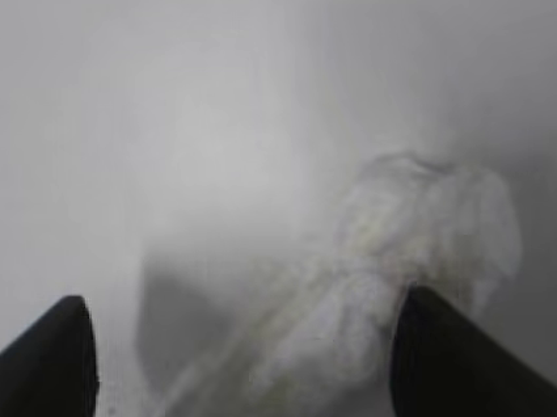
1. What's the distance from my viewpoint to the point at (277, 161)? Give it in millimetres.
It's 124 millimetres away.
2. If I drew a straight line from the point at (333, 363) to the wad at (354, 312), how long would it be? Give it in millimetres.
Close to 11 millimetres.
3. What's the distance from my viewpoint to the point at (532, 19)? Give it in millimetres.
Somewhere near 110 millimetres.
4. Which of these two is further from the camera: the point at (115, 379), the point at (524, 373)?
the point at (115, 379)
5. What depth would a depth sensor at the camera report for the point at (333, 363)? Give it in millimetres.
It's 123 millimetres away.
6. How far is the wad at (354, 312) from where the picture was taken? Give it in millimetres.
I'd estimate 121 millimetres.
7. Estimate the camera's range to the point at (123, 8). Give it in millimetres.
122 millimetres, roughly.
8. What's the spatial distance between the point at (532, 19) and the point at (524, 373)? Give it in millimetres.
I get 58 millimetres.
